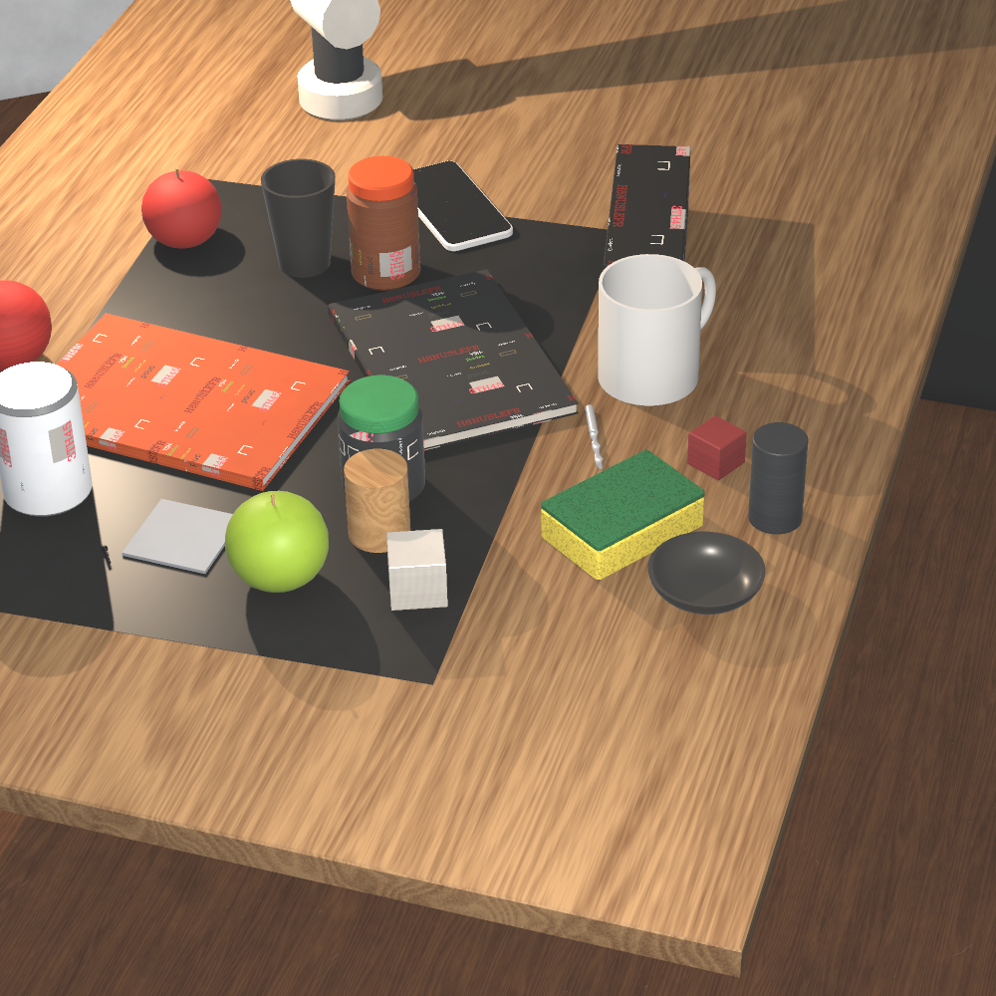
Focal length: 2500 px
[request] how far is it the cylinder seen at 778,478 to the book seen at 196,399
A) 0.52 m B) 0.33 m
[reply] A) 0.52 m
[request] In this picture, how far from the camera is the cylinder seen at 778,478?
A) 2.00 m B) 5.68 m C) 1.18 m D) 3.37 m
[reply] A) 2.00 m
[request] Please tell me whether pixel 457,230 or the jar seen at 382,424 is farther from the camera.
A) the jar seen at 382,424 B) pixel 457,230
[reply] B) pixel 457,230
